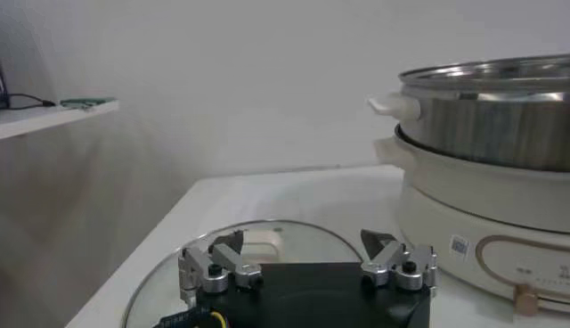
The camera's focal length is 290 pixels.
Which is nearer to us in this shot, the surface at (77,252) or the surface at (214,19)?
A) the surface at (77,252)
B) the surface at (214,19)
B
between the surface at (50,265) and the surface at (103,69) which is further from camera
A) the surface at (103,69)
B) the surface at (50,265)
B
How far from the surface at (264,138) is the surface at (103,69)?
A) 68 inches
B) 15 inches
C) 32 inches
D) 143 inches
B
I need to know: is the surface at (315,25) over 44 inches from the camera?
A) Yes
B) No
B
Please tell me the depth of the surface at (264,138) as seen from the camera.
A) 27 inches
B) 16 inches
A
